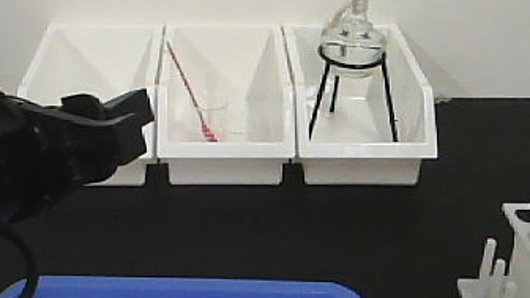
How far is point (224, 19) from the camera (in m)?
1.04
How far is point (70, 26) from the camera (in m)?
1.04
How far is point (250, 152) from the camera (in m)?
0.86
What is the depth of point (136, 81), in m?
1.06
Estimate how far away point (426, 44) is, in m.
1.05
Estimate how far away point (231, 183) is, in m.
0.89
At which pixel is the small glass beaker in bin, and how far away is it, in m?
(213, 122), 0.993 m
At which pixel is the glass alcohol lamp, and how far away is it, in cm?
(354, 46), 94.3 cm
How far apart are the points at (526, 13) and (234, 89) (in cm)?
40.8
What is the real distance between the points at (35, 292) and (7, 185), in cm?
39.3
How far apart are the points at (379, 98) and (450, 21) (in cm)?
14.0
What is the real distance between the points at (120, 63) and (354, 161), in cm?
35.5
